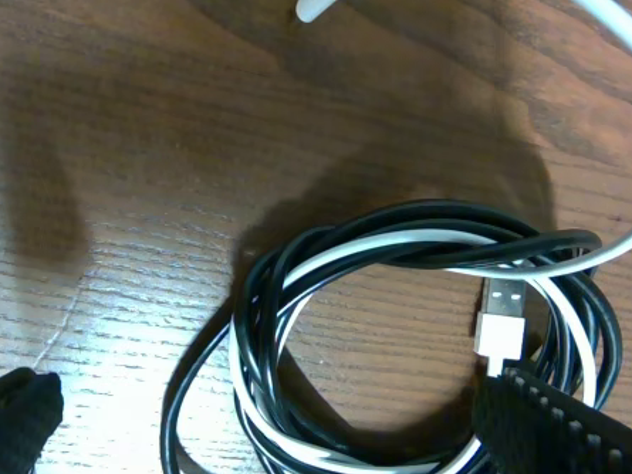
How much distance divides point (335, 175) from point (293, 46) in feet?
0.121

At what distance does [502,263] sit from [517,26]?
71 millimetres

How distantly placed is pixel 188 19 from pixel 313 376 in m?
0.109

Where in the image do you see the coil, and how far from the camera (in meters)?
[409,254], 0.122 meters

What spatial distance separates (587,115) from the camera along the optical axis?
155mm

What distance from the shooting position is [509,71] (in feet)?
0.468

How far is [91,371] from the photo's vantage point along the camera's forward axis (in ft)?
0.409

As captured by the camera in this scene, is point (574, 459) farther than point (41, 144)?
No

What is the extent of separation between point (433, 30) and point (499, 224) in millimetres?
57

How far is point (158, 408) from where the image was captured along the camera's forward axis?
133 millimetres

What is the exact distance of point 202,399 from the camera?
137 mm

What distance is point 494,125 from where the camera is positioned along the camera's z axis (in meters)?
0.145

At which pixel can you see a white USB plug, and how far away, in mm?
(500,327), 153 mm

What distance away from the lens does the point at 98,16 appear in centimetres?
10.6

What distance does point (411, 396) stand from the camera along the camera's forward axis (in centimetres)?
16.0

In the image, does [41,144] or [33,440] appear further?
[41,144]

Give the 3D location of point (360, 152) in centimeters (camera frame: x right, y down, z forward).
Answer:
(1.2, -2.4, 13.4)

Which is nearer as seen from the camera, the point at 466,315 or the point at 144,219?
the point at 144,219

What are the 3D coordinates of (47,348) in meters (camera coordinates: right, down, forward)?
(-0.074, 0.031, 0.119)
